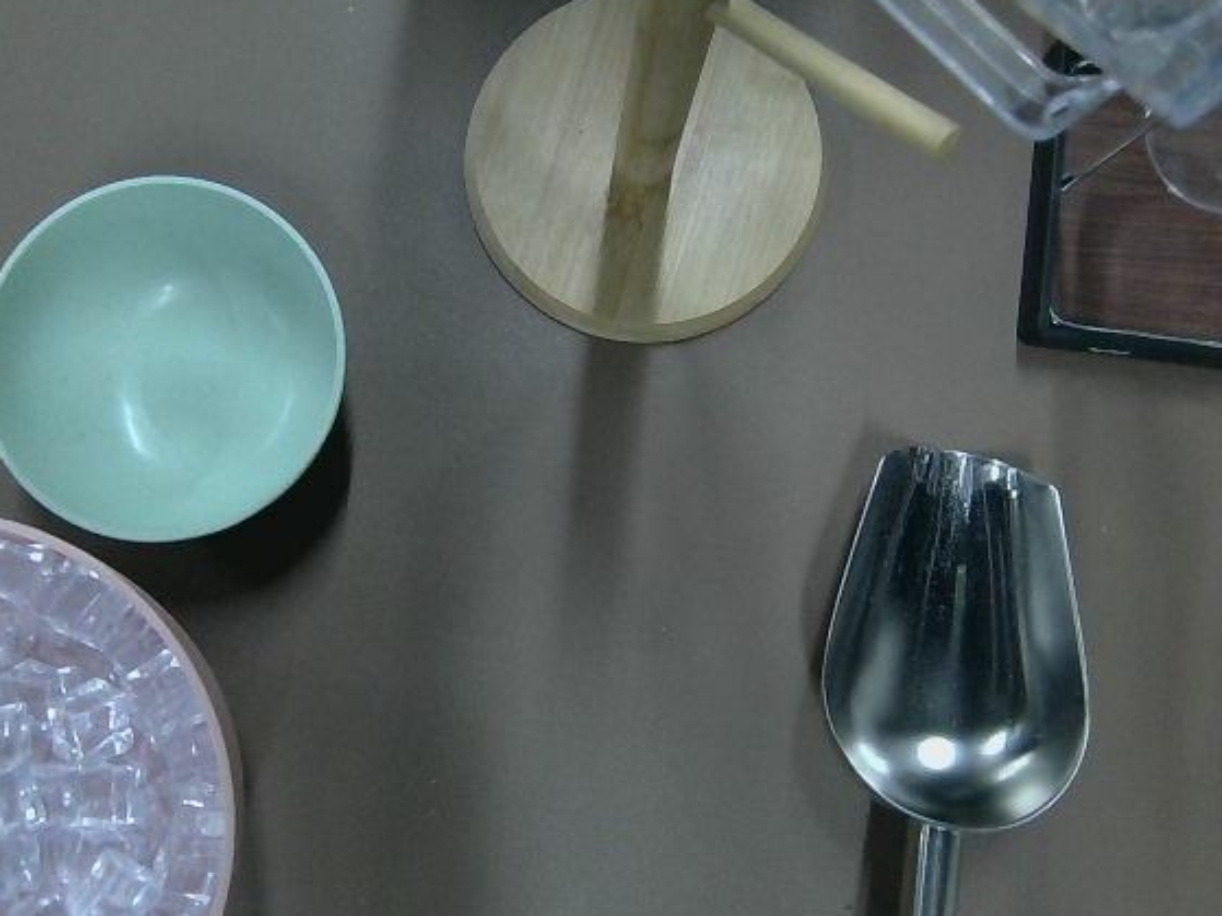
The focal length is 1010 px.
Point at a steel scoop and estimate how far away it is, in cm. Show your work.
Pixel: (954, 656)
Edges: (831, 736), (1087, 736)
Apparent size = 1087 - 831 = 256 px
Real size ≈ 9.3 cm
Depth = focal length * real size / apparent size = 1010 * 9.3 / 256 = 36.7 cm
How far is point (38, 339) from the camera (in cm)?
38.7
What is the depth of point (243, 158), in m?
0.43
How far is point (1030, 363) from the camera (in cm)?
41.8
